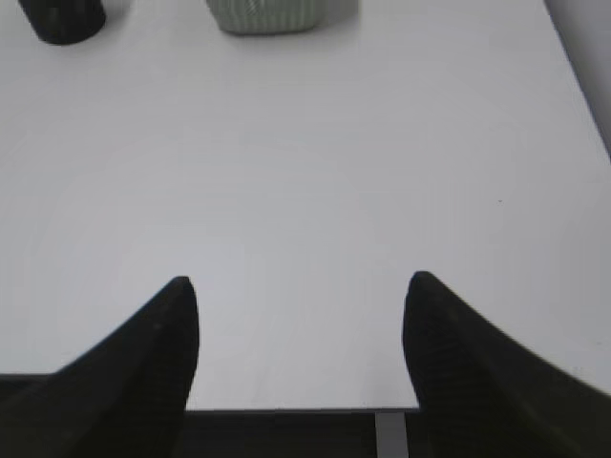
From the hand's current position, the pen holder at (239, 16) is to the left.
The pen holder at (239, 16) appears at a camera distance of 485 mm.
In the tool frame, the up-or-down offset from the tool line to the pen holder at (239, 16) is 55 mm up.
